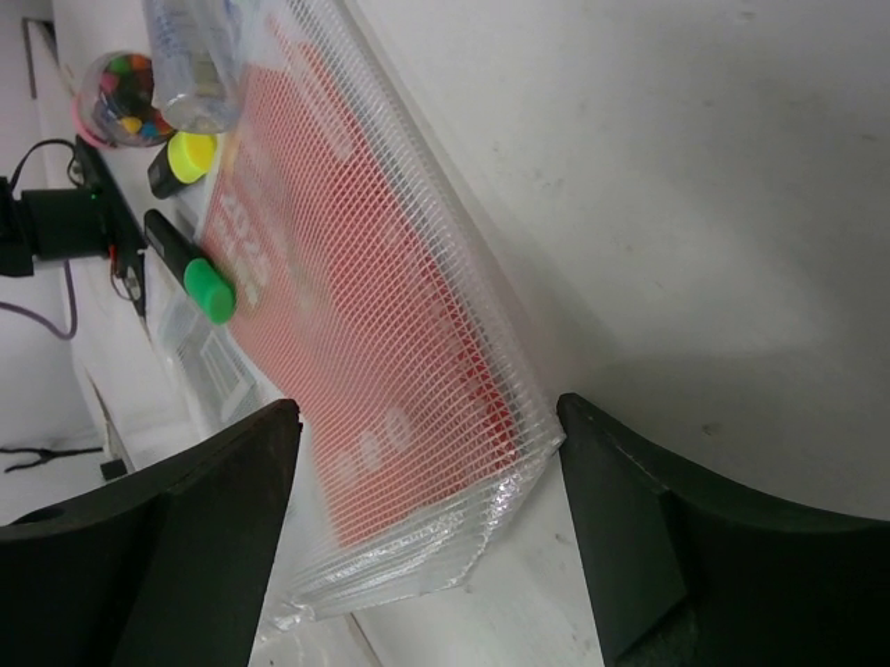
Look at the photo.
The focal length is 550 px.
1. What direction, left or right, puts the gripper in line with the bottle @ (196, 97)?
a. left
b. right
a. left
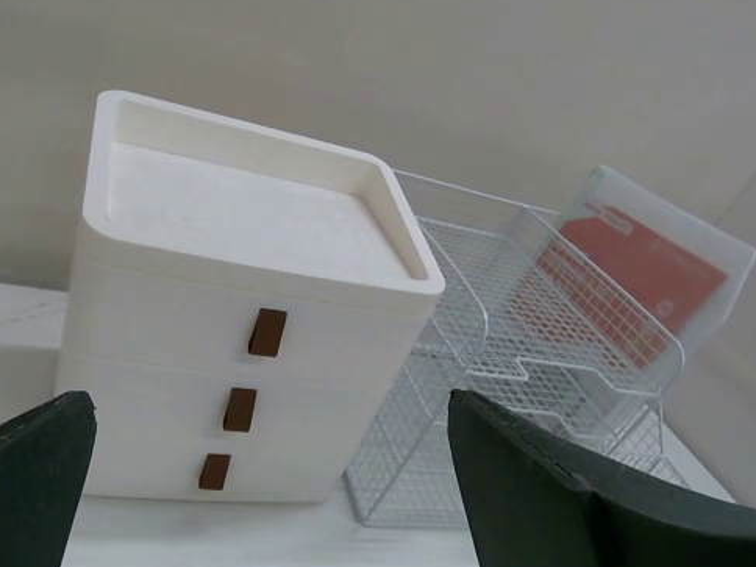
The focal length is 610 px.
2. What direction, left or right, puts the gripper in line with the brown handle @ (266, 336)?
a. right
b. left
b. left
